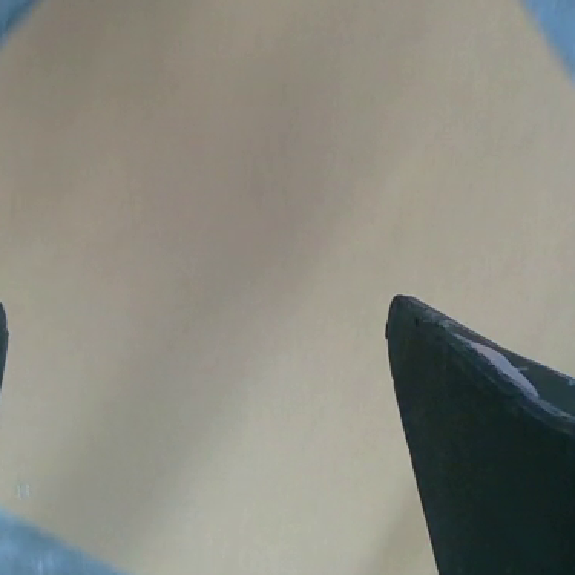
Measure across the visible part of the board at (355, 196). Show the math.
Physical span ≈ 30.3 cm
Edges: (59, 539), (521, 6)
Span in the image = sqrt((521 - 59)^2 + (539 - 6)^2) = 705 px
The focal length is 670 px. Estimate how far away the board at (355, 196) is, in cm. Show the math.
Distance = focal length * physical span / span in the image = 670 * 30.3 / 705 = 28.8 cm
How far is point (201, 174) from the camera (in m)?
0.255
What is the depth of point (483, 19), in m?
0.281
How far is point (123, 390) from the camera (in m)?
0.269
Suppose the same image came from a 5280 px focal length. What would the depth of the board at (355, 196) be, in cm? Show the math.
Distance = focal length * physical span / span in the image = 5280 * 30.3 / 705 = 226.9 cm
